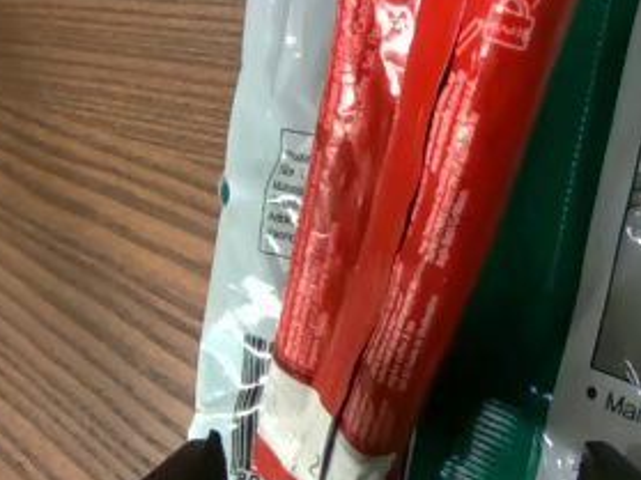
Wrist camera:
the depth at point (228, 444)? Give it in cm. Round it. Looks like 14 centimetres.
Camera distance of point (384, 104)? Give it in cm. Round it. It's about 9 centimetres away.
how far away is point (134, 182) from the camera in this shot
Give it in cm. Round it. About 18 centimetres.
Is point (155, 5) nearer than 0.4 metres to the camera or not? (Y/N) Y.
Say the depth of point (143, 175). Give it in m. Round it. Depth: 0.18 metres.
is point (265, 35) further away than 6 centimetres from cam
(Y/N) Y.
